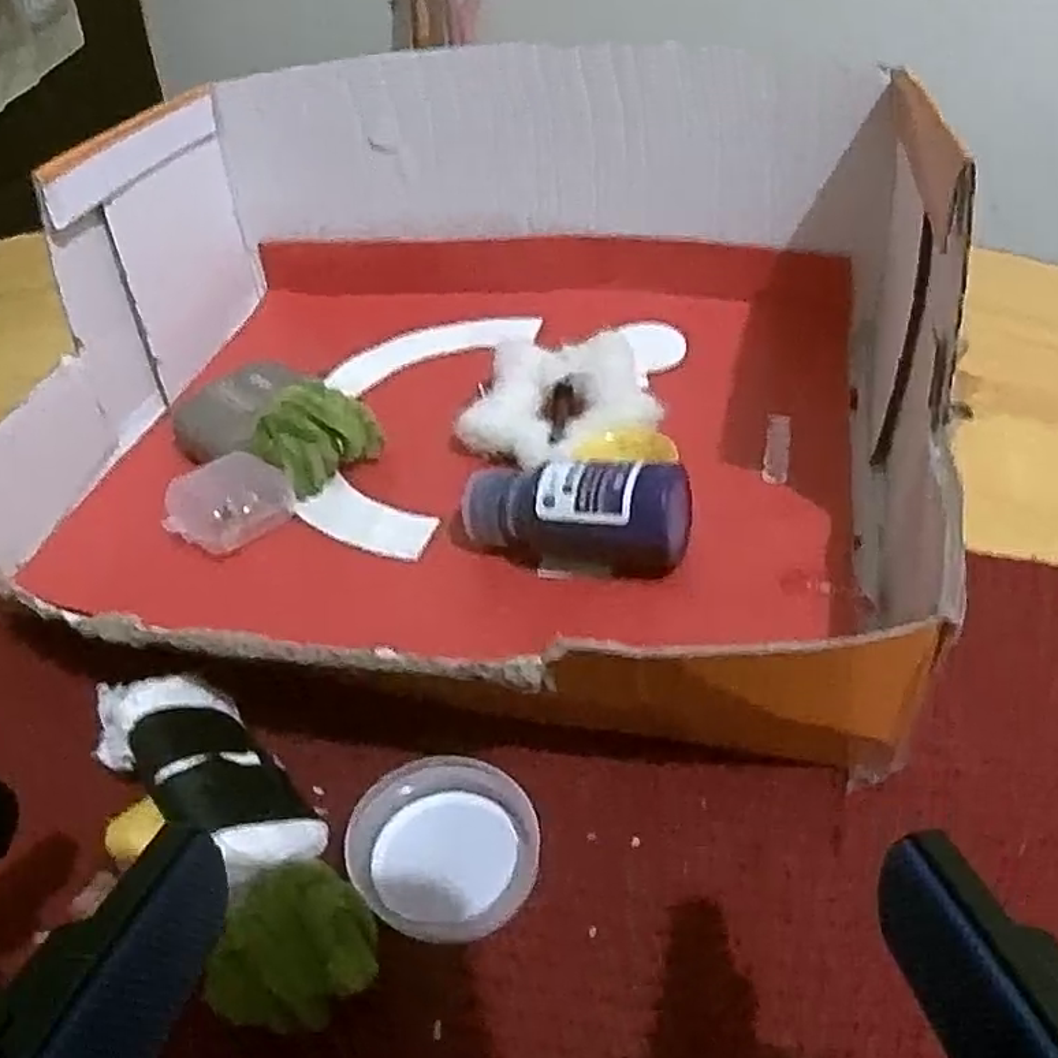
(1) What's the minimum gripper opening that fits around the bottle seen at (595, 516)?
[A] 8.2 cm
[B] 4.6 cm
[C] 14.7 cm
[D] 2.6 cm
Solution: D
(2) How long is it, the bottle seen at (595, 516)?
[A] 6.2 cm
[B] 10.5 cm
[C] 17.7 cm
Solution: A
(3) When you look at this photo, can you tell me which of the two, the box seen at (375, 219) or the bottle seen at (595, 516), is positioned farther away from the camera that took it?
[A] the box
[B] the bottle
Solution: A
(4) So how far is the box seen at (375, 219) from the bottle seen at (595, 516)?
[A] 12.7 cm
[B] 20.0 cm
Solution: B
